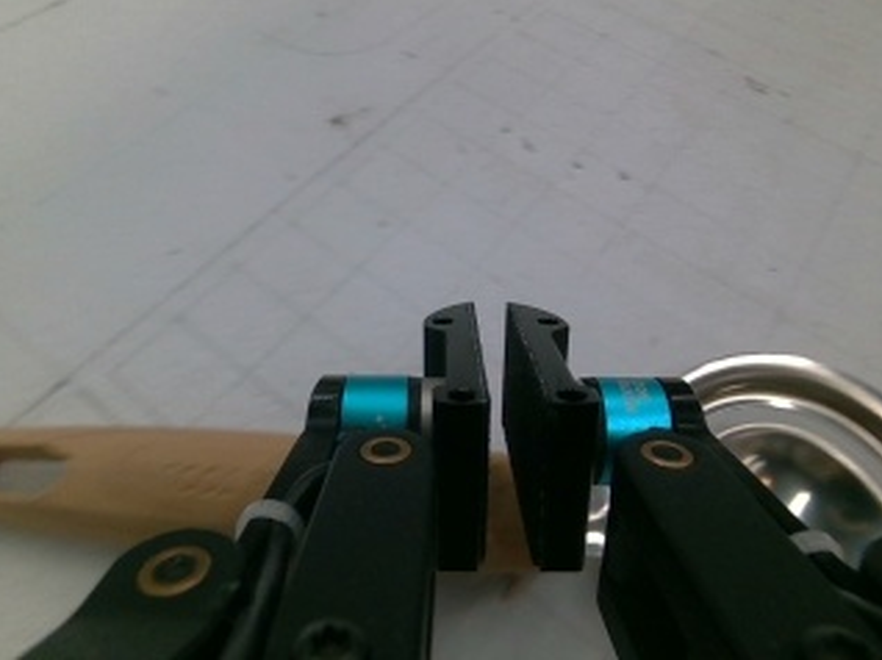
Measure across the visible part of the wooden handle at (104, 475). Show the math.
Actual size ≈ 2.0 cm
Opposite edges: (104, 428), (104, 539)
Size in the image = 539 - 428 = 111 px
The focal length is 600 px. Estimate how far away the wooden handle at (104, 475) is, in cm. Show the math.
Depth = focal length × actual size / size in the image = 600 × 2.0 / 111 = 10.8 cm
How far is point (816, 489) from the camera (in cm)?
11.7
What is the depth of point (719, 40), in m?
0.22
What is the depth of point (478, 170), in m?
0.18
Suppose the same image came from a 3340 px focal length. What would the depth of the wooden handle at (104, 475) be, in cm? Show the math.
Depth = focal length × actual size / size in the image = 3340 × 2.0 / 111 = 60.2 cm
